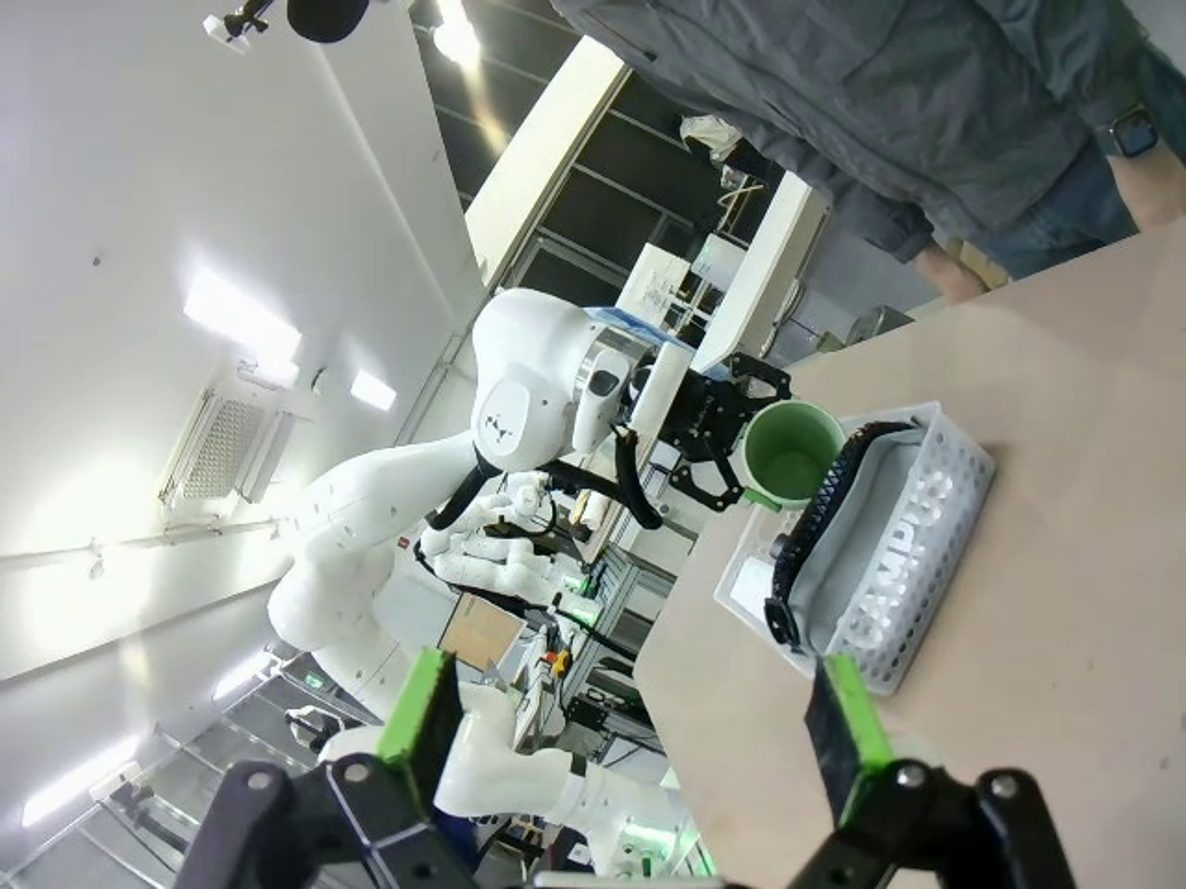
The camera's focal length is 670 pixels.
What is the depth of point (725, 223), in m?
5.112
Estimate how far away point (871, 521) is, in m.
0.467
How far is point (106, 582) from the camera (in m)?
2.159
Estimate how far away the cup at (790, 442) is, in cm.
59.1
